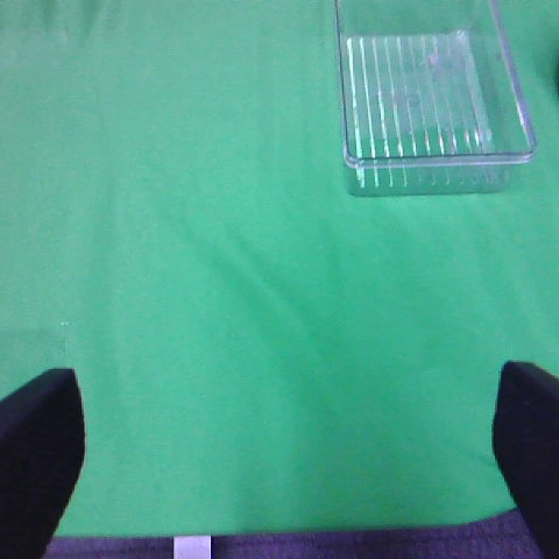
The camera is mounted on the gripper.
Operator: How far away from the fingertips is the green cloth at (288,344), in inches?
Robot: 10.5
